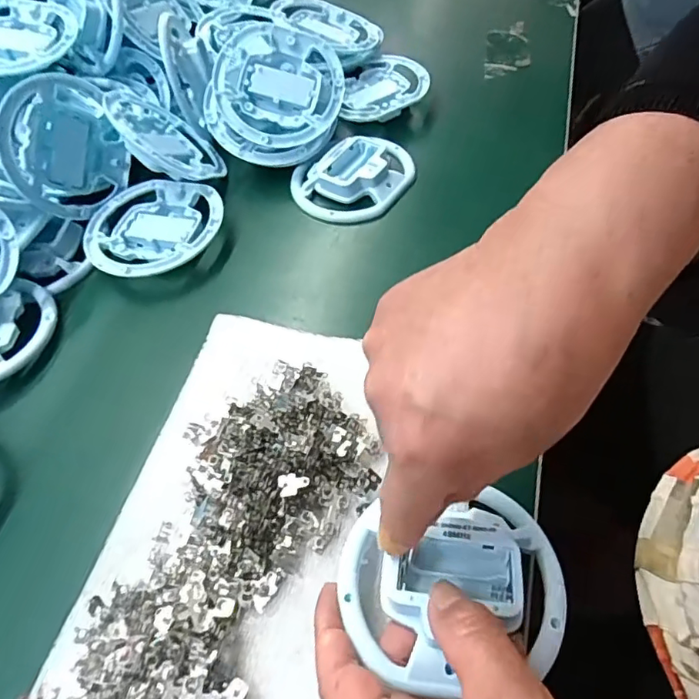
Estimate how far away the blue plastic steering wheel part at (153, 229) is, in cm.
43.2
